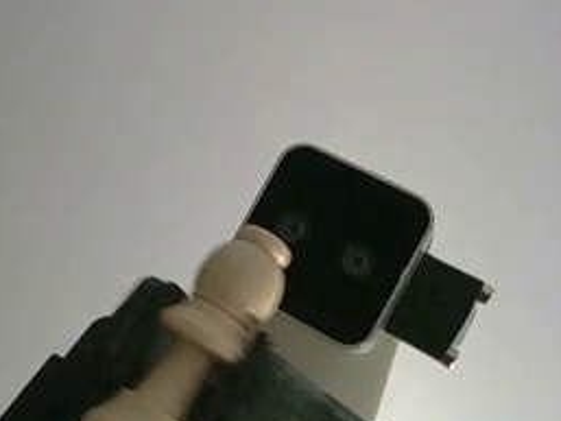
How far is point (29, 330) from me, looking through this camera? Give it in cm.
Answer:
62.5 cm
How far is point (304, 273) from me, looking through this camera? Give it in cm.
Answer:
21.7 cm
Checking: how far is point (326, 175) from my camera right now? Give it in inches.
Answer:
8.7 in
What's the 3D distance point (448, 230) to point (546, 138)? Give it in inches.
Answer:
4.2 in
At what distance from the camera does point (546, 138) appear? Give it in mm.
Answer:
714 mm
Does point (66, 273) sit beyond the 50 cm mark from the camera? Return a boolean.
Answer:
true
